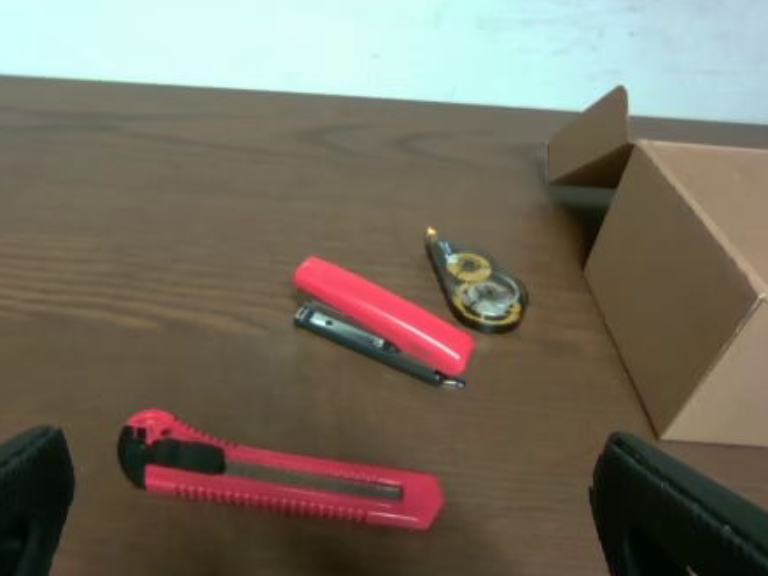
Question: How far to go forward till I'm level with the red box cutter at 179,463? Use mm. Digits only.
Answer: 112

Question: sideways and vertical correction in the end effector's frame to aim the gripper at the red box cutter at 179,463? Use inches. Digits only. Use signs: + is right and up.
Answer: (-2.6, -4.5)

